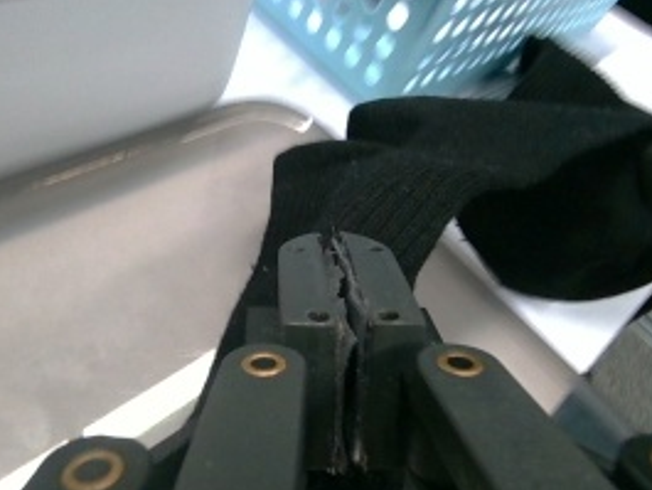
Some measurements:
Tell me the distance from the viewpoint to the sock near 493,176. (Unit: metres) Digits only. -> 0.166
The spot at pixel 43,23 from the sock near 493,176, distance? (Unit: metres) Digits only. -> 0.139
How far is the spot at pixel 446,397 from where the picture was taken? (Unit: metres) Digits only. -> 0.066
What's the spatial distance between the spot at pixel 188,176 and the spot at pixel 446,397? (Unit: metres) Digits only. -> 0.174
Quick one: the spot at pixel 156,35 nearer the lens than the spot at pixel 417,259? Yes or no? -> No
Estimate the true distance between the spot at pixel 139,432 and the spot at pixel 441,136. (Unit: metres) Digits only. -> 0.137
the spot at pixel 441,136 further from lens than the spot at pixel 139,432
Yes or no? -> Yes
